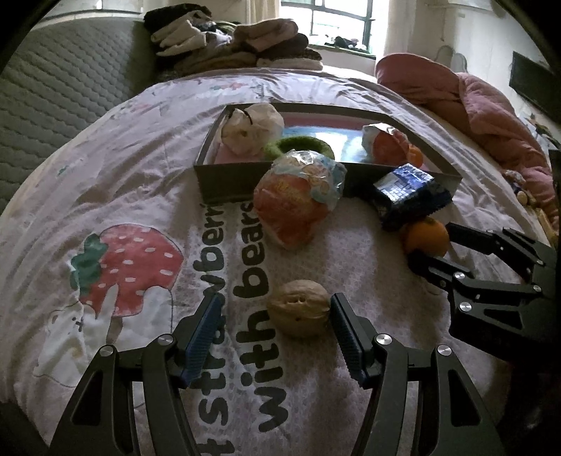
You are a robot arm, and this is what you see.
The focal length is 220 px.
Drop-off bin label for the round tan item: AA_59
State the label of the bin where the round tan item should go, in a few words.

AA_59

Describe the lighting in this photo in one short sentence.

The scene is lit by soft indoor light, with bright daylight at the window.

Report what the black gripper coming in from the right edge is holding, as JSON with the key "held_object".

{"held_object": "round orange object"}

Who's farther from the camera here, the strawberry at 130,267 or the walnut at 297,308?

The strawberry.

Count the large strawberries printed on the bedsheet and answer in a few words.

One strawberry

